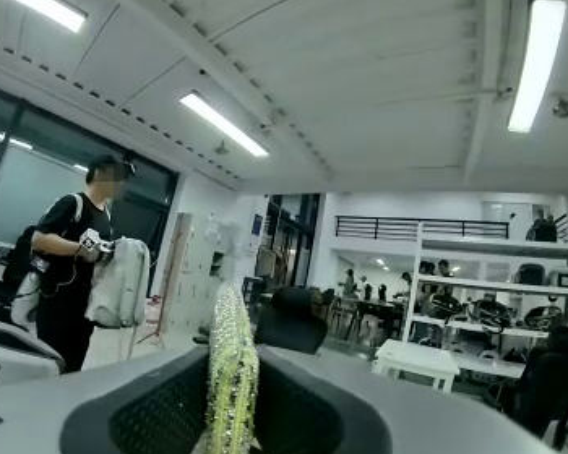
At what distance from the camera does the point at column 339, row 73 appear (centimetres)? Roughly is fine.
Answer: 206
How far is the point at column 427, row 308 to the point at column 114, row 21 (centimetres)? Roughly is fine.
Answer: 425
What is the depth value of the point at column 304, row 23 (centimetres)? Roughly is fine.
Answer: 158
